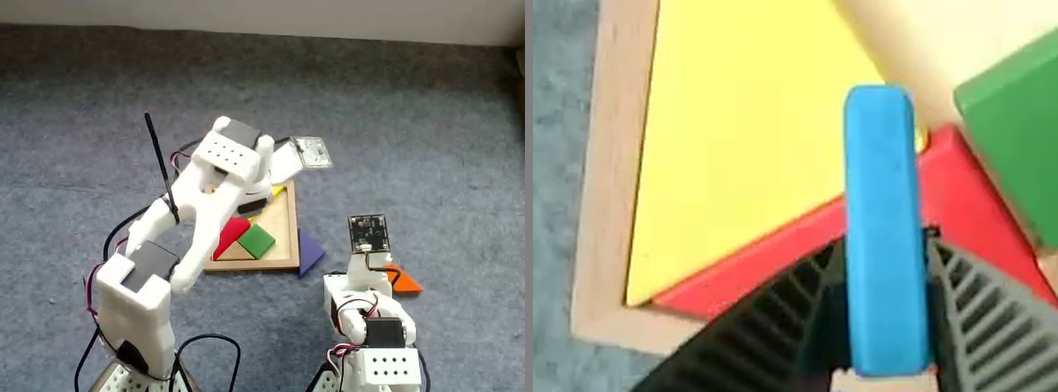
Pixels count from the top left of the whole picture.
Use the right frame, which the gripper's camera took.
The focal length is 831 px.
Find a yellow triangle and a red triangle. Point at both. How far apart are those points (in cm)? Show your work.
Yellow triangle: at (740, 85), depth: about 14.5 cm
Red triangle: at (970, 223), depth: about 15.5 cm
Gap across the image: about 4.8 cm
Depth gap = 15.5 - 14.5 = 1.0 cm
Total distance = sqrt(gap across the image^2 + depth gap^2) = sqrt(4.8^2 + 1.0^2) = 4.9 cm
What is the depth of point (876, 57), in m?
0.145
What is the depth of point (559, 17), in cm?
15.0
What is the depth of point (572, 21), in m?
0.150
